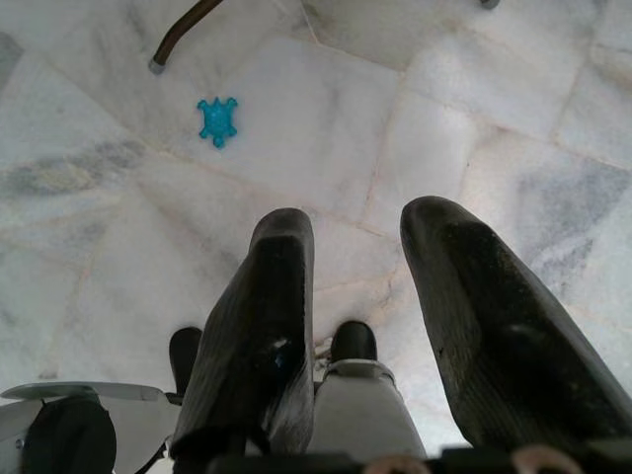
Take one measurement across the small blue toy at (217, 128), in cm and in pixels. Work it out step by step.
Physical span ≈ 9.2 cm
Opposite edges: (217, 98), (217, 148)
Span in pixels = 148 − 98 = 50 px
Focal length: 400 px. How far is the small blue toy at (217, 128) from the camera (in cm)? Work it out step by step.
Distance = focal length × physical span ÷ span in pixels = 400 × 9.2 ÷ 50 = 73.6 cm
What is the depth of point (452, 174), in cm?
66.7
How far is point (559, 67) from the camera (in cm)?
68.7
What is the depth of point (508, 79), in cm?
68.8
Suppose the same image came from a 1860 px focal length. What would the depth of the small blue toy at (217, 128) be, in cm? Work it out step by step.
Distance = focal length × physical span ÷ span in pixels = 1860 × 9.2 ÷ 50 = 342.2 cm
